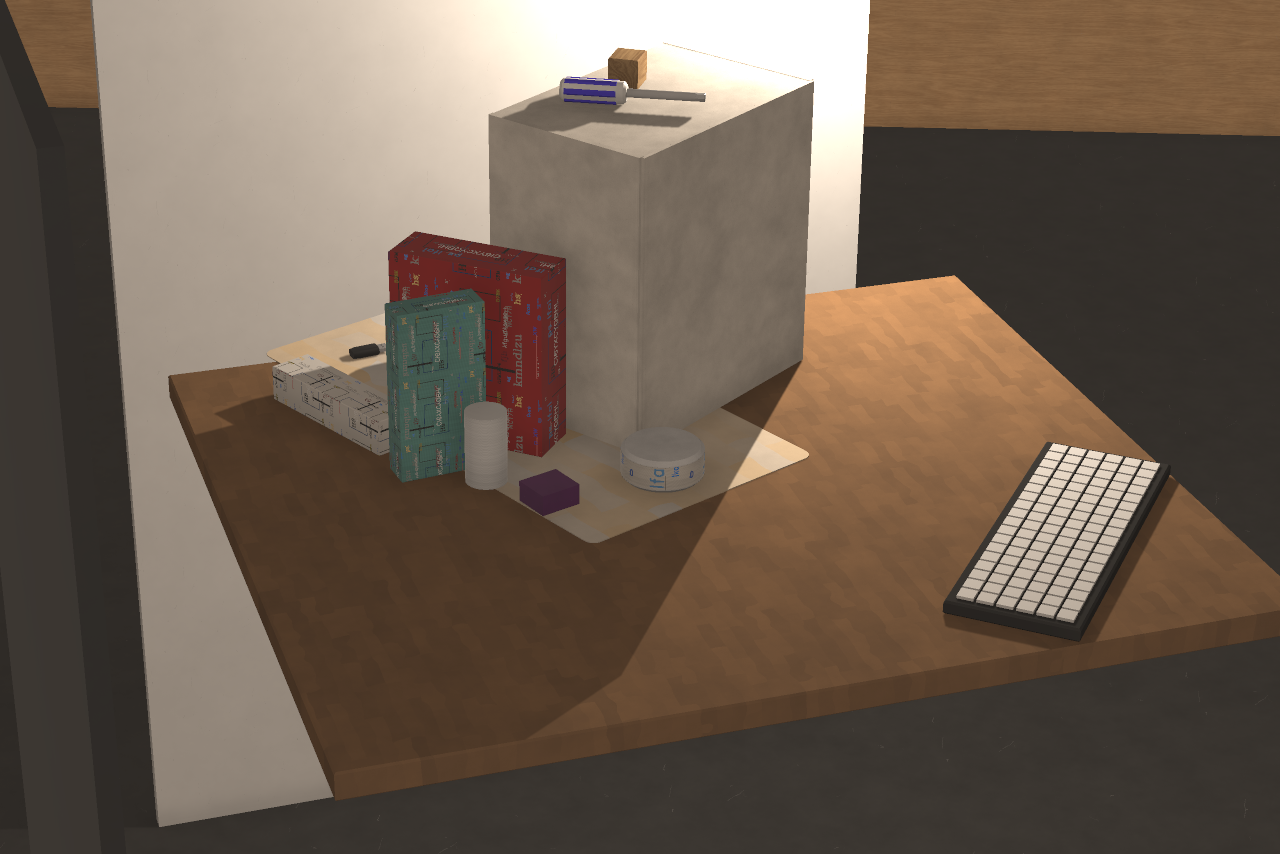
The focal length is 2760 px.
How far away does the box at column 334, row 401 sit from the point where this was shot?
Its depth is about 2.86 m.

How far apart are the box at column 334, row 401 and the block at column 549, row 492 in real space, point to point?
The distance is about 0.28 m.

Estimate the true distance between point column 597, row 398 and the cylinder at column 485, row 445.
Approximately 0.16 m.

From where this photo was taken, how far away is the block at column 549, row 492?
The block at column 549, row 492 sits about 2.71 m away.

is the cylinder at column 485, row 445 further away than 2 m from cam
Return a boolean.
true

